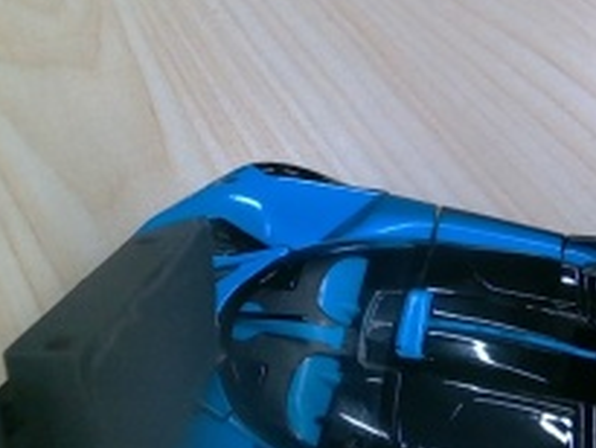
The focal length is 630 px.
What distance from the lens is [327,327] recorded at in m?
0.089

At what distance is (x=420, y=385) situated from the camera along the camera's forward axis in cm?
8.1

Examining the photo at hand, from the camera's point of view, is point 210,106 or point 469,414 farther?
point 210,106

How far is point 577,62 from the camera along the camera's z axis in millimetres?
178

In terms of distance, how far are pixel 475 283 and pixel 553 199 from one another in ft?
0.232

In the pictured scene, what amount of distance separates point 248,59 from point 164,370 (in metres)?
0.126

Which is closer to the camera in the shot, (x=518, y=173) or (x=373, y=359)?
(x=373, y=359)

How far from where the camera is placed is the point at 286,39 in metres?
0.190

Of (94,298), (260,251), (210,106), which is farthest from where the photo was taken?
(210,106)

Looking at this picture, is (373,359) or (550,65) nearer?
(373,359)

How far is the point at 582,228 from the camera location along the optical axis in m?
0.142

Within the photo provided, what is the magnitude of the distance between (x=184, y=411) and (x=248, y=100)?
0.110 m

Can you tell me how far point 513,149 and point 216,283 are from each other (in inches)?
3.91

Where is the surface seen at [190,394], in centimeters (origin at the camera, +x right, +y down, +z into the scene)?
(-1.3, 2.1, 8.2)

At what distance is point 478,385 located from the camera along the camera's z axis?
0.079 m

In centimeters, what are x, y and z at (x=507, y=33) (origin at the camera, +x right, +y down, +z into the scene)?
(6.5, -5.9, 18.7)

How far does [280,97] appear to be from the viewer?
17.5cm

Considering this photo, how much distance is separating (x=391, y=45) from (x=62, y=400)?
0.492 feet

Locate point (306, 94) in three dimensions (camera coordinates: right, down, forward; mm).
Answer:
(3, -35, 175)

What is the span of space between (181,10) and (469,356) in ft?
0.512

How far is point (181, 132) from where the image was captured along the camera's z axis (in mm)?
169

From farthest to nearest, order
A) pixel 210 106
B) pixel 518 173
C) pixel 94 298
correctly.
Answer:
pixel 210 106 > pixel 518 173 > pixel 94 298

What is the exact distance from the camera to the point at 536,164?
6.11 inches
